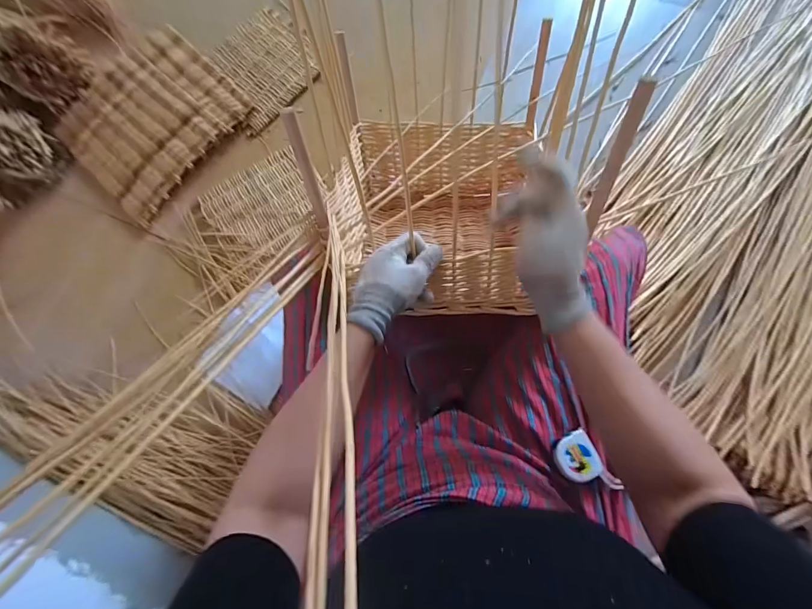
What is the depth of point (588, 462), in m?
0.438
